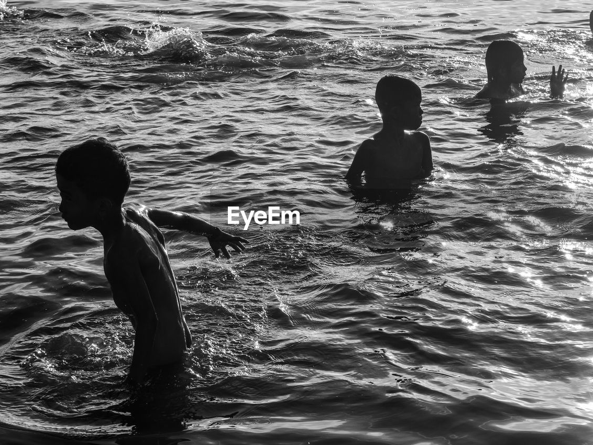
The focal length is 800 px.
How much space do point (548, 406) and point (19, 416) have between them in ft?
9.32

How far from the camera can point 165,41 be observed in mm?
14265

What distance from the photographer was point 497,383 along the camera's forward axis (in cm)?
449

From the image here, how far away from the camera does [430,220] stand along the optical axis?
7.17 m

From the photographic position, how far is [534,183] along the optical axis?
791cm

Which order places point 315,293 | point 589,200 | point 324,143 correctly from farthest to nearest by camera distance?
point 324,143, point 589,200, point 315,293

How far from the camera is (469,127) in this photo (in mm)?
10154

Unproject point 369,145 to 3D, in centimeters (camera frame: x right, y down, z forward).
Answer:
(73, -77, 794)

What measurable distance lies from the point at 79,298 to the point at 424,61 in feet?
28.9

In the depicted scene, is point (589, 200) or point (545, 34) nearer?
point (589, 200)

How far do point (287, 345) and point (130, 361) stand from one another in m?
0.98

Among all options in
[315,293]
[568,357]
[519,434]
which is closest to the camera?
[519,434]

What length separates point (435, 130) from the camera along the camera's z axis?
9.98 m

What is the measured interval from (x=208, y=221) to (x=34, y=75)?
6.41m

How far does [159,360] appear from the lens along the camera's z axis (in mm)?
4600

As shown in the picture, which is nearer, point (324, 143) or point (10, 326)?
point (10, 326)

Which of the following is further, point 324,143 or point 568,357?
point 324,143

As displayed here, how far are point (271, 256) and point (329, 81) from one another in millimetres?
6230

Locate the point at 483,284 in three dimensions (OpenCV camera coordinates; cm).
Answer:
(137, 46, 580)

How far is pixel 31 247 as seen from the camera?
22.2 ft

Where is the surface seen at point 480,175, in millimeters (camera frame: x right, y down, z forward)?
(1930, -496, 8330)

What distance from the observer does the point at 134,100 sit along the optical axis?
1123 centimetres

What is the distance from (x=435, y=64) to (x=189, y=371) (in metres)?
9.48
